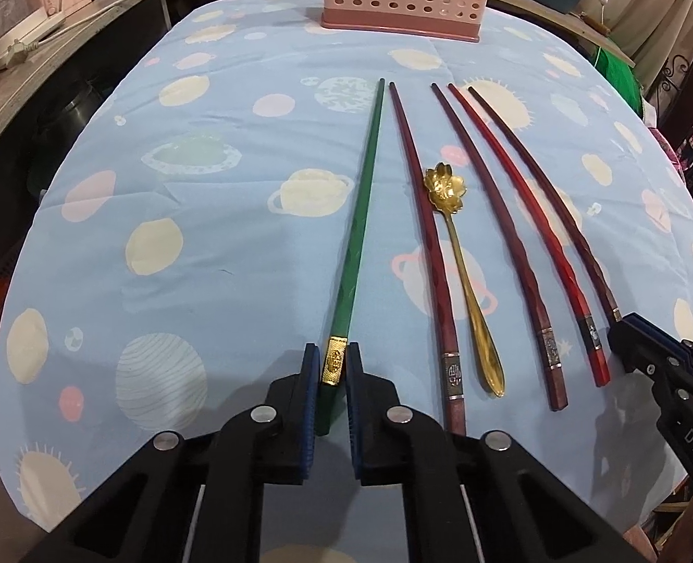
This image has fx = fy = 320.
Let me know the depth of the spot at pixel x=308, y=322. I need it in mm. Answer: It's roughly 133 mm from the lens.
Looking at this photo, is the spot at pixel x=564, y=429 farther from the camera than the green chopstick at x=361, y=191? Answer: No
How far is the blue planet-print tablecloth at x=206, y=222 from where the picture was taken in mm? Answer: It's about 151 mm away.
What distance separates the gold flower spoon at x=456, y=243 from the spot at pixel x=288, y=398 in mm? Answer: It comes to 110 mm.
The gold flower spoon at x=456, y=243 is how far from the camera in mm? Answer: It's about 153 mm away.
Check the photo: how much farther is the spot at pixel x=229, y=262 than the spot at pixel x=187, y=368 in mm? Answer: Roughly 21 mm.
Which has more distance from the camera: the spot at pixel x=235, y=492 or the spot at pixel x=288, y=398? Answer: The spot at pixel x=288, y=398, I'd say.
